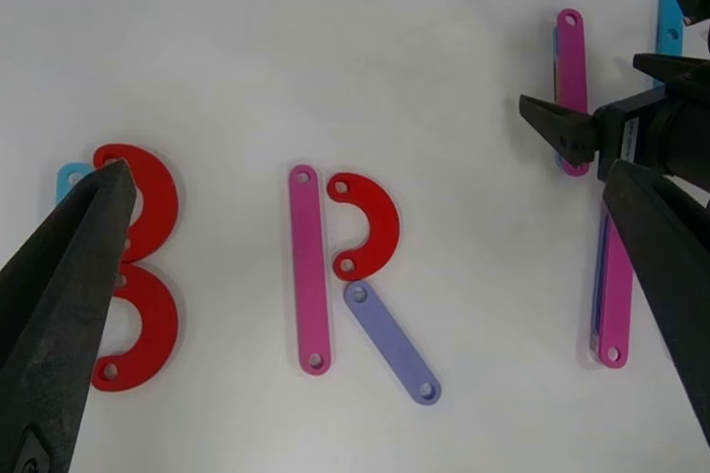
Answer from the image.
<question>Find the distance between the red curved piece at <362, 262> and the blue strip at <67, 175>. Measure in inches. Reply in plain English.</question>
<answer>They're about 7.3in apart.</answer>
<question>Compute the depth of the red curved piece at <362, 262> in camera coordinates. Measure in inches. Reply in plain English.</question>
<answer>The red curved piece at <362, 262> sits about 14.9in away.</answer>
